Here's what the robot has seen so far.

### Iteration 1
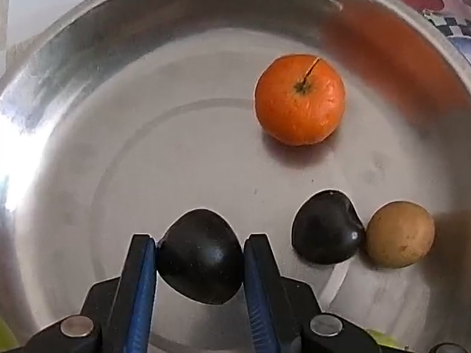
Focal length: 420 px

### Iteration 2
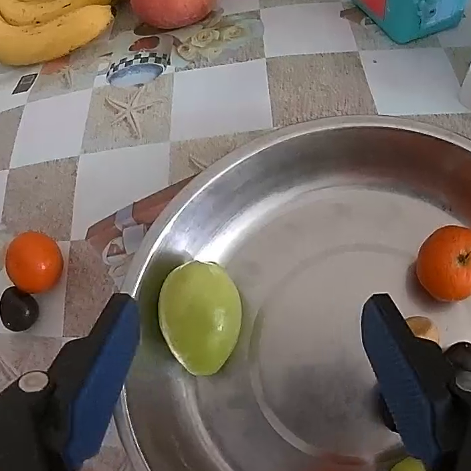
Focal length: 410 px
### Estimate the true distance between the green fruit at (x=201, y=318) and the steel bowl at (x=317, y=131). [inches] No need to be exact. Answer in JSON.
{"answer_in": 4}

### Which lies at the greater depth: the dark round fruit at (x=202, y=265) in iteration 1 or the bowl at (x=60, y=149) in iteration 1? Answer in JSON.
{"answer": "bowl"}

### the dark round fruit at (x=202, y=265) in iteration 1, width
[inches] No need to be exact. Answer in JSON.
{"answer_in": 1}

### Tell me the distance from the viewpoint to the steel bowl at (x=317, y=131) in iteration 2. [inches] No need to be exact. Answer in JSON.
{"answer_in": 8}

